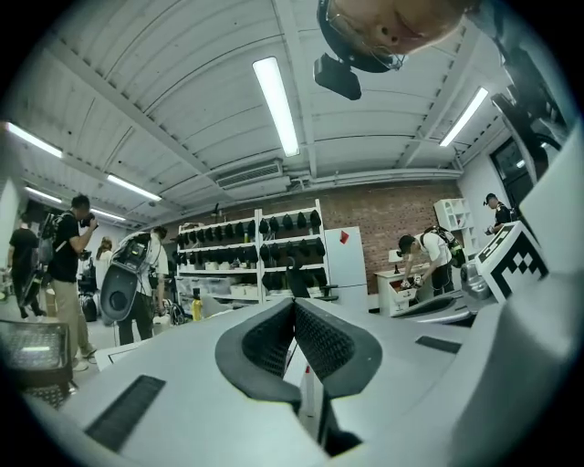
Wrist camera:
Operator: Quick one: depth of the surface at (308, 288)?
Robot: Around 1979 millimetres.
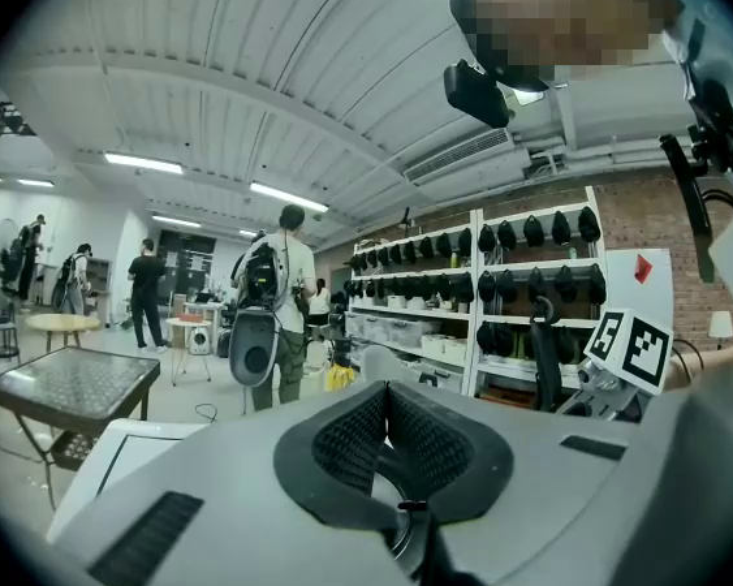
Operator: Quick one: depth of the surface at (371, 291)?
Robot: Around 2763 millimetres.
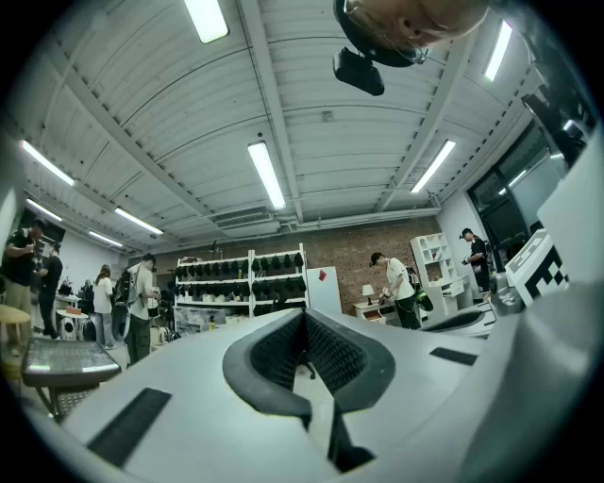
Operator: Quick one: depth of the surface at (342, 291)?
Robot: Around 3009 millimetres.
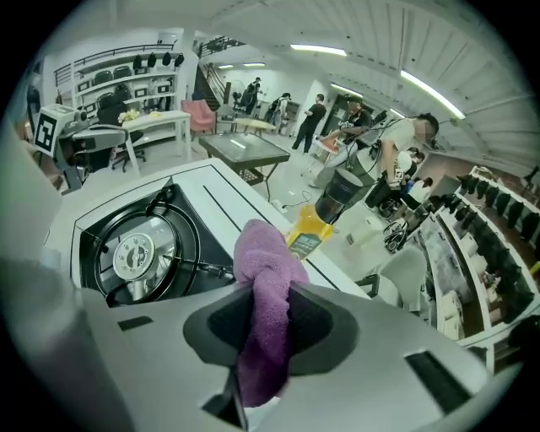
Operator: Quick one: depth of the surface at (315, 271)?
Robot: Around 262 millimetres.
